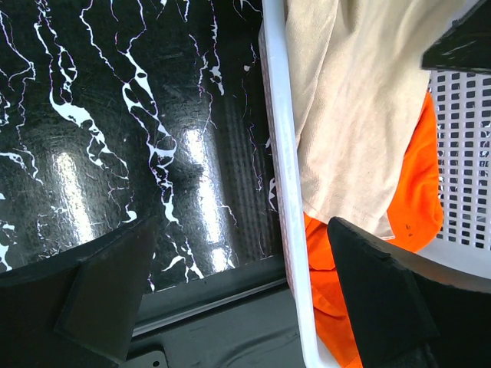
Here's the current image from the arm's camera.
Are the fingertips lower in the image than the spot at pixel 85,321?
No.

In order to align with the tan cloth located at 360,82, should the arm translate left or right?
Right.

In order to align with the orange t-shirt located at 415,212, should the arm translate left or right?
Right.

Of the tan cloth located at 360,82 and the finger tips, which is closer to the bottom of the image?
The finger tips.

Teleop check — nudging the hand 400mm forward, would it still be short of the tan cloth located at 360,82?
No.

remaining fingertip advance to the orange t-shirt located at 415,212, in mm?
Approximately 125mm.

